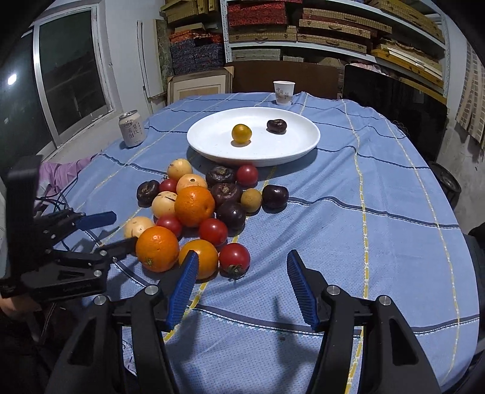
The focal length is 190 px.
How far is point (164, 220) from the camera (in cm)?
19.7
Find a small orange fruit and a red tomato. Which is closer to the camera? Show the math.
Small orange fruit: at (157, 249), depth ≈ 15.7 cm
Red tomato: at (212, 230), depth ≈ 18.4 cm
Comparison: 15.7 < 18.4
Closer to the camera: small orange fruit
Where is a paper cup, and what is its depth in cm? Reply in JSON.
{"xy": [283, 88], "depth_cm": 51.4}
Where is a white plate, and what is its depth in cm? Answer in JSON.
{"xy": [209, 137], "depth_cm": 36.7}
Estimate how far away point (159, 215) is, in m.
0.212
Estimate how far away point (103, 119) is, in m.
1.015
